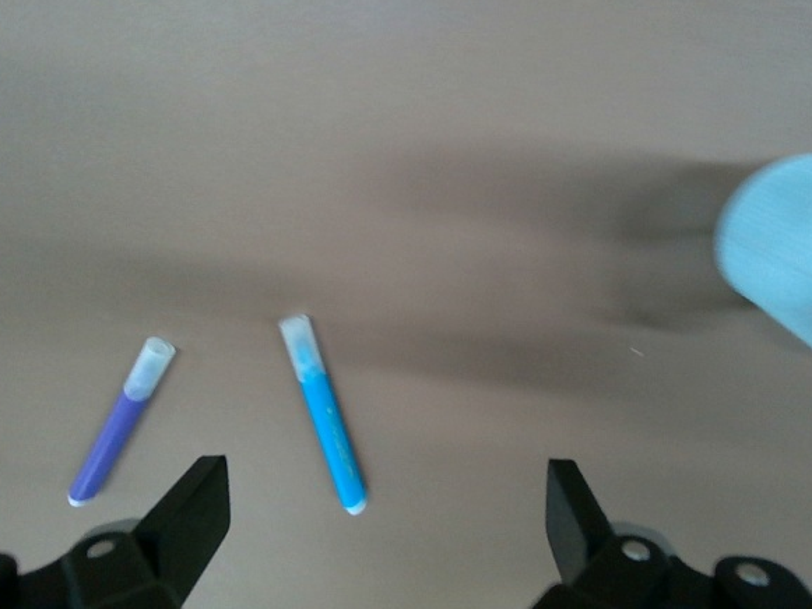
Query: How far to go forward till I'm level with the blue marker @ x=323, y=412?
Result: ~14.5 centimeters
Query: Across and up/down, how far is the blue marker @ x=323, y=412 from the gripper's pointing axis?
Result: left by 4.9 centimeters and down by 3.6 centimeters
